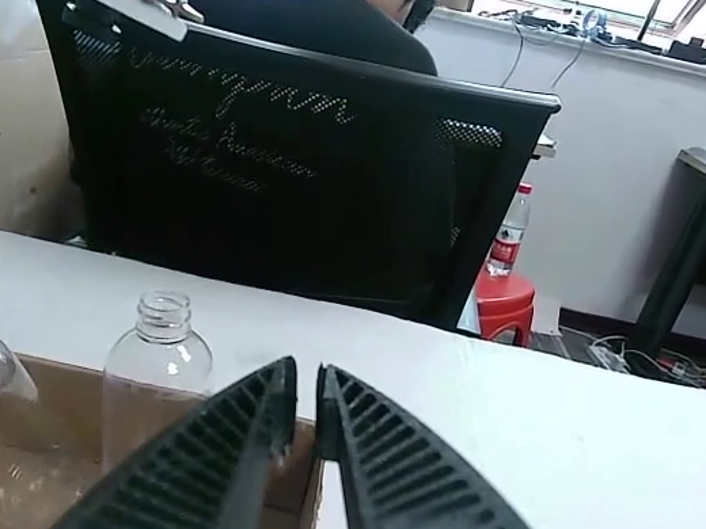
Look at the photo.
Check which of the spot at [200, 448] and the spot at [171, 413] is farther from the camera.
the spot at [171, 413]
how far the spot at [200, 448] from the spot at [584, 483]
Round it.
~31 cm
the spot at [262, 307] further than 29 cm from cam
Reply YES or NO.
YES
